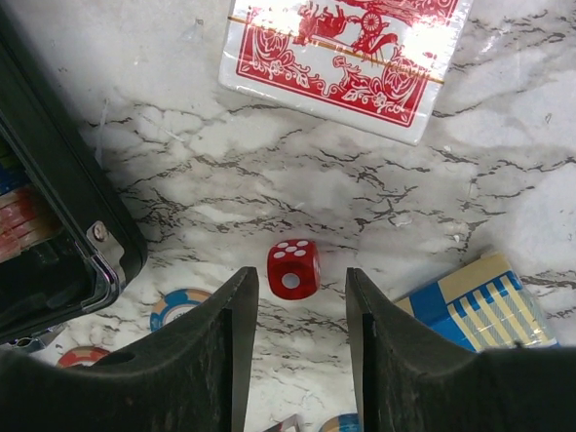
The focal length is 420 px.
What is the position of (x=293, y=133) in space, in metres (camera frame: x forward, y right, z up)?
(0.151, 0.002, 0.029)

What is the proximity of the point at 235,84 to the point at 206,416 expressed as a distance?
9.2 centimetres

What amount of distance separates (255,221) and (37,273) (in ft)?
0.250

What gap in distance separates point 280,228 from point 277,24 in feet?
0.244

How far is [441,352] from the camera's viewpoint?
0.237ft

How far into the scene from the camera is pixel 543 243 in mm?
153

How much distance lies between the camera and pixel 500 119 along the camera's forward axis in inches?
5.44

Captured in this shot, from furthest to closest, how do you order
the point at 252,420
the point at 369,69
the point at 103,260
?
the point at 252,420
the point at 103,260
the point at 369,69

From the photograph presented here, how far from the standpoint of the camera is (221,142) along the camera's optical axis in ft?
0.511

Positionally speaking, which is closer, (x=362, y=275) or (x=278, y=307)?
(x=362, y=275)

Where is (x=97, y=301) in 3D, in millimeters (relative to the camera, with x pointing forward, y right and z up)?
(147, -64, -29)

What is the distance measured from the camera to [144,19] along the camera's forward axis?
143 millimetres

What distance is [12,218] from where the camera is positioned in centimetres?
13.4

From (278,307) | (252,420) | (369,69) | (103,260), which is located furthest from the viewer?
(252,420)

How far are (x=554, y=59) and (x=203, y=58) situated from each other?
0.376 feet

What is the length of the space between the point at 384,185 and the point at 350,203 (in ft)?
0.047

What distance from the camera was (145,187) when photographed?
167 mm

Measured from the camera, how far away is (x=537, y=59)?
0.130 meters

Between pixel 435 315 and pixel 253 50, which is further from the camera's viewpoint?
pixel 435 315

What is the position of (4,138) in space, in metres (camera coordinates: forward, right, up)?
(0.136, -0.087, 0.024)

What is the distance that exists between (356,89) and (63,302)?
0.117 metres

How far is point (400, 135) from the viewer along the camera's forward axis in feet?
0.418

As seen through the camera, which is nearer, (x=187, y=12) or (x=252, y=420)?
(x=187, y=12)
